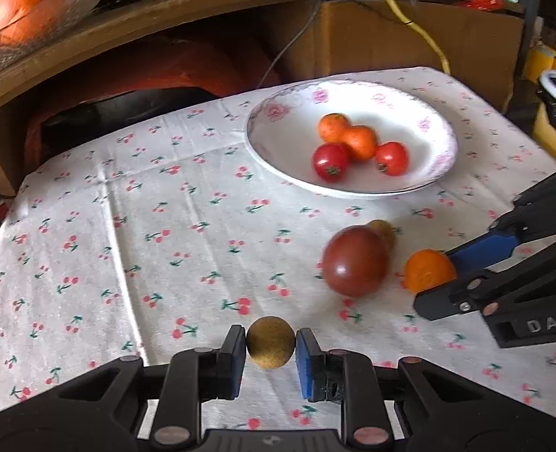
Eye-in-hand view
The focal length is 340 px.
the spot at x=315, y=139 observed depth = 31 centimetres
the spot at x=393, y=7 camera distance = 34 centimetres
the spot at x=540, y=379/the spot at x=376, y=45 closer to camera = The spot at x=540, y=379
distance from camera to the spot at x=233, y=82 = 41 centimetres
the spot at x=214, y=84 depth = 38 centimetres
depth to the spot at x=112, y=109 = 37 centimetres
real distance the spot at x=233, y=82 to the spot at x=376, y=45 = 20 centimetres
